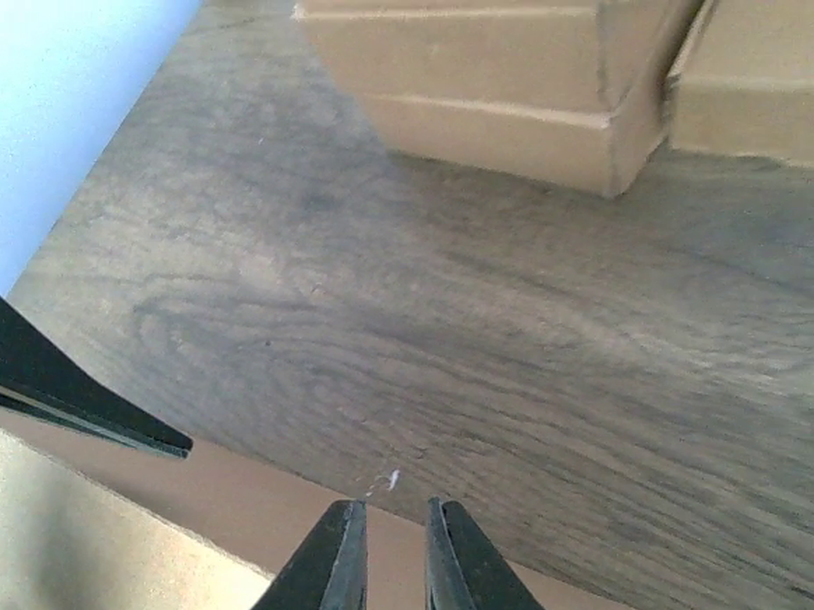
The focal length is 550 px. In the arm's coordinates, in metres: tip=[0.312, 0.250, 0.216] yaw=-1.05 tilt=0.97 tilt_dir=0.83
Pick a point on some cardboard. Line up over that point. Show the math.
Cardboard: pixel (754, 77)
Going straight down, the gripper lands at: (563, 582)
Offset right in the picture ≈ 0.128 m
Offset up in the picture ≈ 0.221 m
Picture right, in the arm's axes = (cos(yaw), sin(yaw)) = (cos(-1.05), sin(-1.05)) = (0.498, -0.867)
Picture up, in the arm's axes = (-sin(yaw), cos(yaw)) = (0.867, 0.498)
Move = offset right × picture right + offset up × picture up = 0.128 × (0.498, -0.867) + 0.221 × (0.867, 0.498) = (0.255, -0.001) m
Goal = tip + move = (0.312, 0.250) + (0.255, -0.001) = (0.567, 0.249) m
Length of the move = √(0.255² + (-0.001)²) = 0.255 m
Lined up to begin with (within 0.02 m)? 0.255 ≥ 0.02, so no
